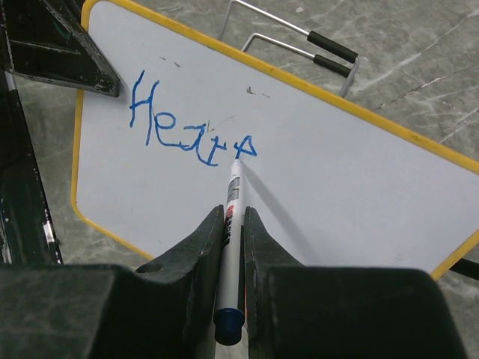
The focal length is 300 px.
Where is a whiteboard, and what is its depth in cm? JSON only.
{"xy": [348, 187], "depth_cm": 18.8}
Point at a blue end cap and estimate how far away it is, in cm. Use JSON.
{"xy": [228, 319], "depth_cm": 8.9}
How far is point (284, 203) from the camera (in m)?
0.209
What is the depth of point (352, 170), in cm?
18.3
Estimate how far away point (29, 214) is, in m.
0.399
